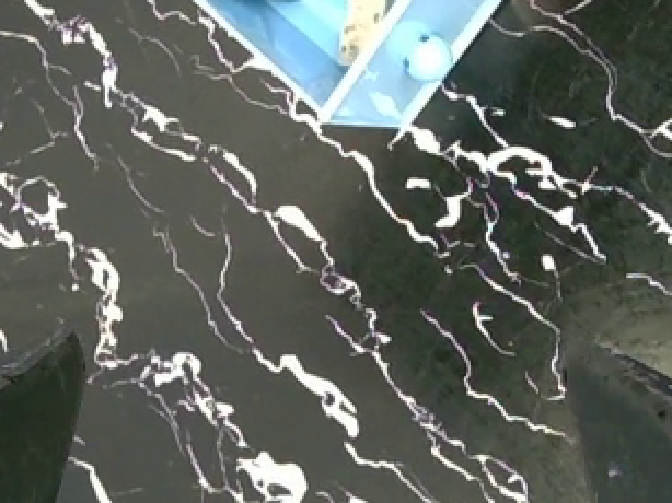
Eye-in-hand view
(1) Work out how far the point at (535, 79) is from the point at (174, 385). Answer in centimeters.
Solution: 24.1
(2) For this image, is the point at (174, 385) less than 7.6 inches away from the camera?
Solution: no
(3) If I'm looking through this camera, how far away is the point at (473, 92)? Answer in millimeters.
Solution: 374
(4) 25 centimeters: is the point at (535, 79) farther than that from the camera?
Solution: yes
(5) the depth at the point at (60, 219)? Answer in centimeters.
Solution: 48.4
